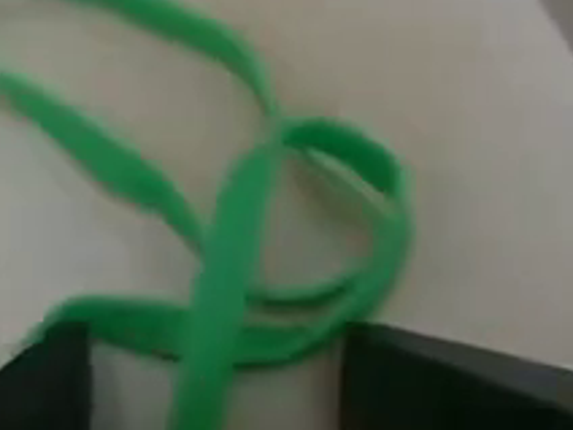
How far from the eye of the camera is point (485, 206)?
0.122m

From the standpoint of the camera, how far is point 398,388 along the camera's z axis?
9.5 cm

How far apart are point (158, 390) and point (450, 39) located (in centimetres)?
6.4

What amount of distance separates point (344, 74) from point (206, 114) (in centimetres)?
2.0

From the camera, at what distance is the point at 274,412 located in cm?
11.0

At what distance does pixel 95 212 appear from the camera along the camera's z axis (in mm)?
117

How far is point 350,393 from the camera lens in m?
0.107

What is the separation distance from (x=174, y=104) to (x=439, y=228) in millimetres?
40

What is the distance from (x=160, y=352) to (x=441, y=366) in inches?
1.53

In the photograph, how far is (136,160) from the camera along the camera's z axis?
0.392 feet

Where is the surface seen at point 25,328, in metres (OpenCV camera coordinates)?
(-0.034, 0.015, 0.111)

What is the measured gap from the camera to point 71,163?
0.119 m

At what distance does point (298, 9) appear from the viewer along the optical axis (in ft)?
0.426

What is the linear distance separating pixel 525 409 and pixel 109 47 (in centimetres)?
7.8

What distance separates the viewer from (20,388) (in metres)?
0.081

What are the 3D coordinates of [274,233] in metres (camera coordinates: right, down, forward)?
(-0.002, 0.003, 0.118)

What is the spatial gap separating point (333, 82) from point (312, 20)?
0.034 ft

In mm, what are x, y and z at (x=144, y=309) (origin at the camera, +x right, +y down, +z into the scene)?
(-19, 12, 112)
